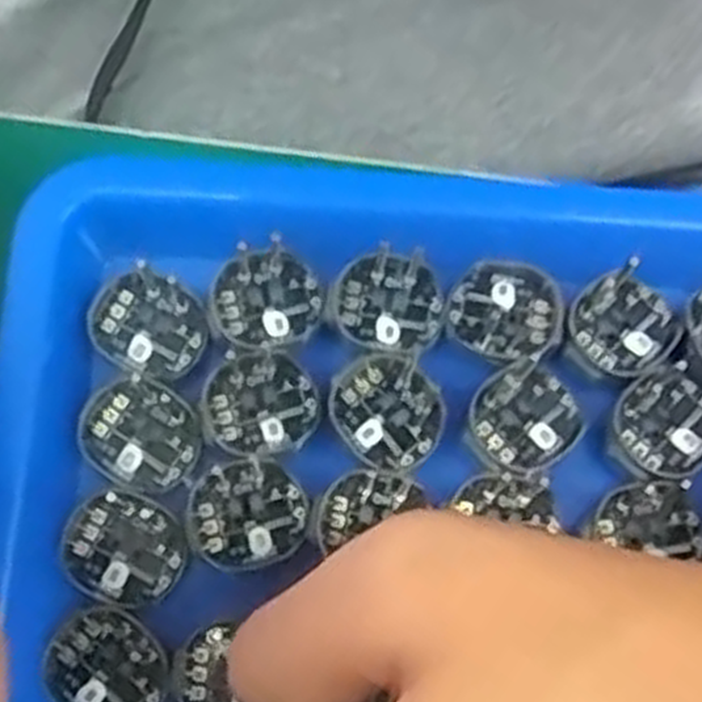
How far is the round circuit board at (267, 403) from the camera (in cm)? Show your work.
Edges: (199, 403), (320, 403)
Physical size ≈ 2.8 cm
Size in pixels = 320 - 199 = 121 px
Focal length ≈ 1030 px
Depth = focal length · physical size / size in pixels = 1030 · 2.8 / 121 = 23.8 cm
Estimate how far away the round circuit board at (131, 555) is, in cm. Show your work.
Edges: (60, 550), (187, 550)
Physical size ≈ 2.9 cm
Size in pixels = 187 - 60 = 127 px
Depth = focal length · physical size / size in pixels = 1030 · 2.9 / 127 = 23.5 cm
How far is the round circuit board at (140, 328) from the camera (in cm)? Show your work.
Edges: (99, 291), (201, 358)
Physical size ≈ 2.9 cm
Size in pixels = √((201 - 99)² + (358 - 291)²) = 122 px
Depth = focal length · physical size / size in pixels = 1030 · 2.9 / 122 = 24.5 cm
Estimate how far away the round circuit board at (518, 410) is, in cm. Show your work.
Edges: (561, 381), (482, 460)
Physical size ≈ 2.6 cm
Size in pixels = √((561 - 482)² + (460 - 381)²) = 112 px
Depth = focal length · physical size / size in pixels = 1030 · 2.6 / 112 = 23.9 cm
